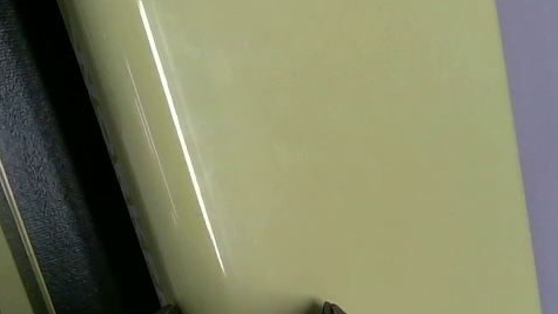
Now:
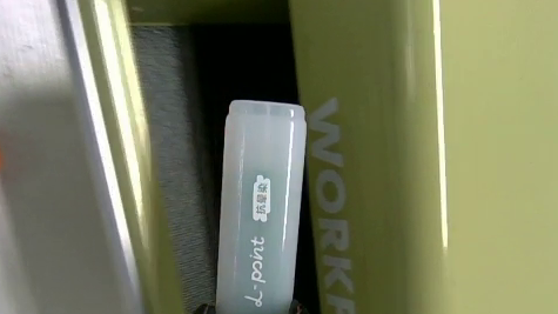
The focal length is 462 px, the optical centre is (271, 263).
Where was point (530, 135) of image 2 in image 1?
[315, 14]
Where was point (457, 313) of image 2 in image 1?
[222, 253]
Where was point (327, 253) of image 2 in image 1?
[126, 203]
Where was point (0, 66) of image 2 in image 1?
out of view
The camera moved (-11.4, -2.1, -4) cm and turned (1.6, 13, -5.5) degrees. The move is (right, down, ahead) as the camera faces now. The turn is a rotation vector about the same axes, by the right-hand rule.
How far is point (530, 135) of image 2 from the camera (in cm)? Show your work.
In image 1: (315, 14)
Lens distortion: small
With the camera's turn undone = (315, 14) rotated by (-1.6, -13, 5.5) degrees = (233, 31)
Shift in x = 233 - 530 = -297 px
Pixels from centre = 233 - 271 = -38 px
Depth = (focal length × move right - pixels from centre × move ahead) / shift = (462 × (-11.4) - (-38) × (-4)) / (-297) = (-5266.8 - 152) / (-297) = -5418.8 / (-297) = 18.2 cm
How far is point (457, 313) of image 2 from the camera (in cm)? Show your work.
In image 1: (222, 253)
Lens distortion: small
With the camera's turn undone = (222, 253) rotated by (-1.6, -13, 5.5) degrees = (112, 256)
Shift in x = 112 - 457 = -345 px
Pixels from centre = 112 - 271 = -159 px
Depth = (focal length × move right - pixels from centre × move ahead) / shift = (462 × (-11.4) - (-159) × (-4)) / (-345) = (-5266.8 - 636) / (-345) = -5902.8 / (-345) = 17.1 cm
